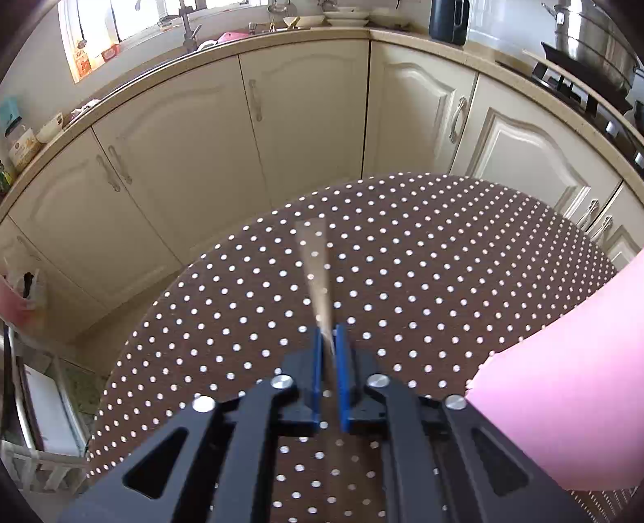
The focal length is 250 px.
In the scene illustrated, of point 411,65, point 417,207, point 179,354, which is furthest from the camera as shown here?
point 411,65

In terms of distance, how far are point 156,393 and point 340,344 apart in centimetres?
12.0

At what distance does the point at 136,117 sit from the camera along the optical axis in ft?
1.414

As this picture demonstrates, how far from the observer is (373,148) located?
0.923 metres

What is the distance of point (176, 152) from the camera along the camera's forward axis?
0.580 metres

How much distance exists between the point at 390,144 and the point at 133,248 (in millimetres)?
1002

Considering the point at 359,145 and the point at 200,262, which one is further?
the point at 359,145

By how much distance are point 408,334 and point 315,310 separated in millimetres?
55

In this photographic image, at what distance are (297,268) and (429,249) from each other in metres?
0.092

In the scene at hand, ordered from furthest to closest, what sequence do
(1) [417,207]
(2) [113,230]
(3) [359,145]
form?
(3) [359,145] → (2) [113,230] → (1) [417,207]

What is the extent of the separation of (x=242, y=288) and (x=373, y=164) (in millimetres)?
967

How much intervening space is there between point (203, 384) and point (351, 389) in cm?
9.4

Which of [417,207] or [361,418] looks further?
[417,207]

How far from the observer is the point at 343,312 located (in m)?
0.143

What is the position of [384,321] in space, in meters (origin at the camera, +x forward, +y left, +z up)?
(0.139, -0.036, -0.035)

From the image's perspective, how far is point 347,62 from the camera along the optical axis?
623 mm

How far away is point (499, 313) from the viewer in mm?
134

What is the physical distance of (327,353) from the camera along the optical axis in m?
0.119

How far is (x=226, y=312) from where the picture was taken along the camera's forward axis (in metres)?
0.144

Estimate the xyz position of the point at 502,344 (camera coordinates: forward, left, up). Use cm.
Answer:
(12.2, -11.5, -5.2)

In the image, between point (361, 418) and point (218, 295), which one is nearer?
point (361, 418)

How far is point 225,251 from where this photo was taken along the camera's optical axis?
170 millimetres

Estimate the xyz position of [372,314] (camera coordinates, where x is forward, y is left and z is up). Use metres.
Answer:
(0.141, -0.029, -0.031)
